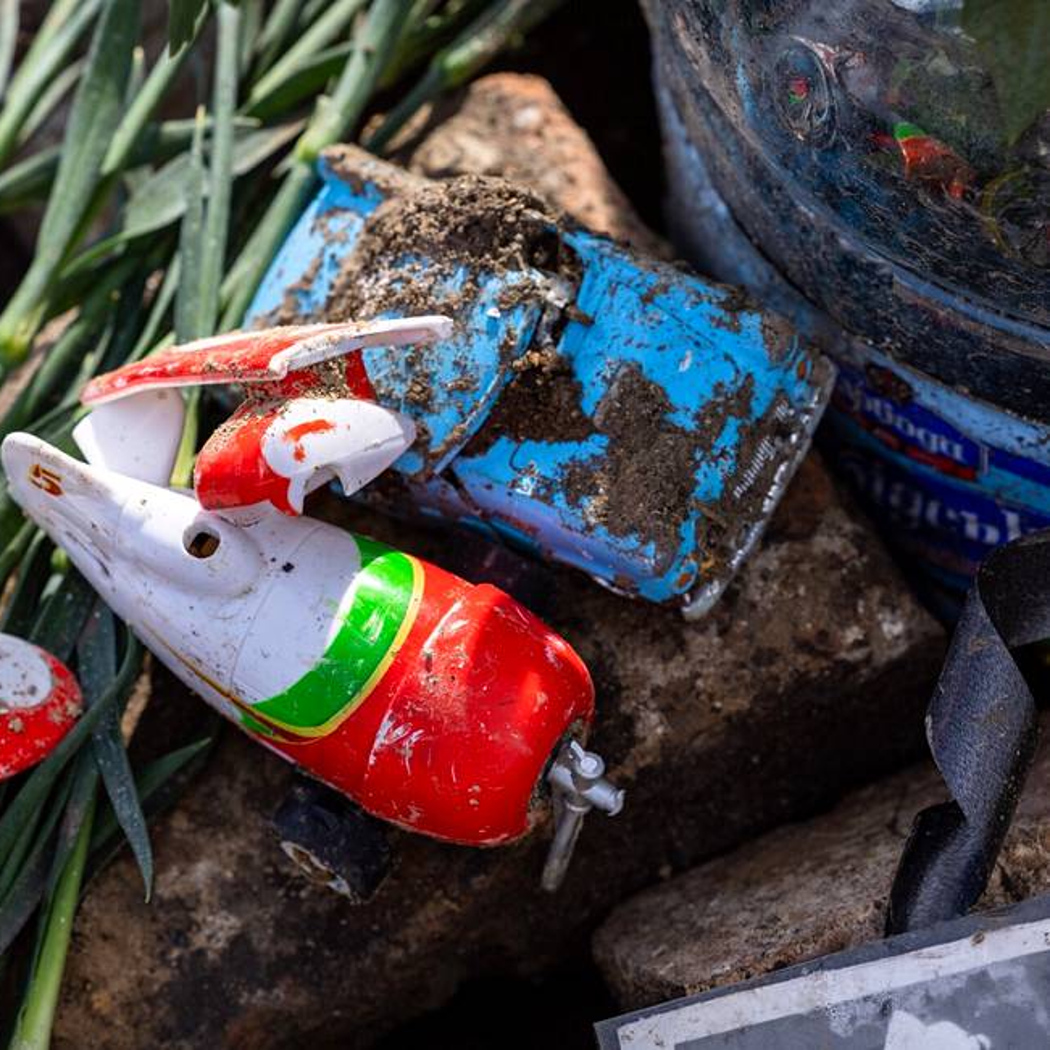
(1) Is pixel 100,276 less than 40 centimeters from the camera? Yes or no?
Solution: no
